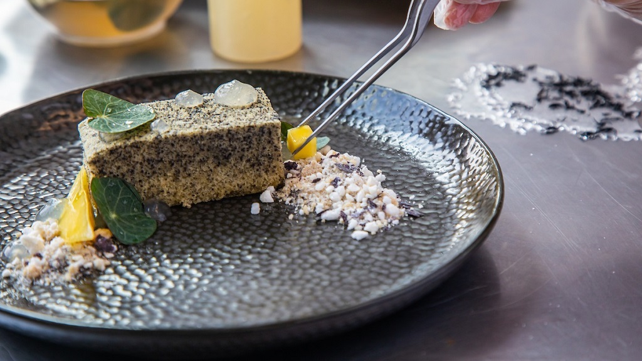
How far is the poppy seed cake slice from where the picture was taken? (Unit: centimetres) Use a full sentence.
In this image, the depth of the poppy seed cake slice is roughly 44.8 cm.
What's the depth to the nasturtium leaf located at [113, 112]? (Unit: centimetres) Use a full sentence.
In this image, the depth of the nasturtium leaf located at [113, 112] is roughly 44.7 cm.
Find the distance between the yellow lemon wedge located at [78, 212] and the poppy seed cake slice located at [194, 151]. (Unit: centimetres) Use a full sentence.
The Euclidean distance from the yellow lemon wedge located at [78, 212] to the poppy seed cake slice located at [194, 151] measures 5.9 cm.
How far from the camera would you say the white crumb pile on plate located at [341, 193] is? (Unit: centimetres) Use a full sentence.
Looking through the camera, the white crumb pile on plate located at [341, 193] is about 44.7 cm away.
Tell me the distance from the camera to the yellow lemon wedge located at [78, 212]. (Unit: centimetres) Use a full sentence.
Along the camera's viewing axis, the yellow lemon wedge located at [78, 212] is 42.5 cm out.
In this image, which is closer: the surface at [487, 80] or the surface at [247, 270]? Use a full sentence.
Comparing how far the surface at [487, 80] and the surface at [247, 270] are from the camera, the nearer is the surface at [247, 270].
